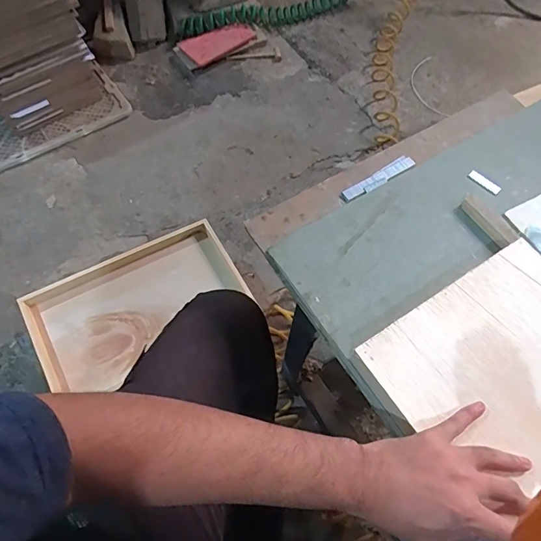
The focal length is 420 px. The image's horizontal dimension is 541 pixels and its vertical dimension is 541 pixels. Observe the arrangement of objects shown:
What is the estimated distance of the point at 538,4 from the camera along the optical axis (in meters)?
1.58

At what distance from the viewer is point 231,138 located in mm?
1185

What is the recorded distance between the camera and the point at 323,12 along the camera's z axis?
56.65 inches

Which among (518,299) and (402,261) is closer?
(518,299)

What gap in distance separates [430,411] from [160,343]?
340 mm

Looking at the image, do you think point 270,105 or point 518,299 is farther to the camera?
point 270,105

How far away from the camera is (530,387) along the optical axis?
40.7cm

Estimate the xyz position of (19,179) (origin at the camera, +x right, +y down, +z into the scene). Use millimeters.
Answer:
(-646, -235, 1086)

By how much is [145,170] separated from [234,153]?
24.4 centimetres

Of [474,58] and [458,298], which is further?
[474,58]

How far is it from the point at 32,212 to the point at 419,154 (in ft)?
3.05

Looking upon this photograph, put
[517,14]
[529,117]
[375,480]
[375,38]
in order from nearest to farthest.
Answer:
1. [375,480]
2. [529,117]
3. [375,38]
4. [517,14]

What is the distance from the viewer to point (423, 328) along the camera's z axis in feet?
1.40

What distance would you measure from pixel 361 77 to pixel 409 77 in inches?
5.95

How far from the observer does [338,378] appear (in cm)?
89.9

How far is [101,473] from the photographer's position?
269 mm

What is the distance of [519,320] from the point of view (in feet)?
1.43

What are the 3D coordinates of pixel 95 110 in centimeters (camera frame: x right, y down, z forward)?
(-47.9, -43.8, 115.4)

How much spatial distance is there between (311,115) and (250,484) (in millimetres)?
1126

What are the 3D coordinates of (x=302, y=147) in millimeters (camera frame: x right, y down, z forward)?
(89, -346, 1193)

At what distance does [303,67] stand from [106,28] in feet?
1.96

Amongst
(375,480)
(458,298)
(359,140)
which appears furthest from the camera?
(359,140)

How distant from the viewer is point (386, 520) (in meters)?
0.33
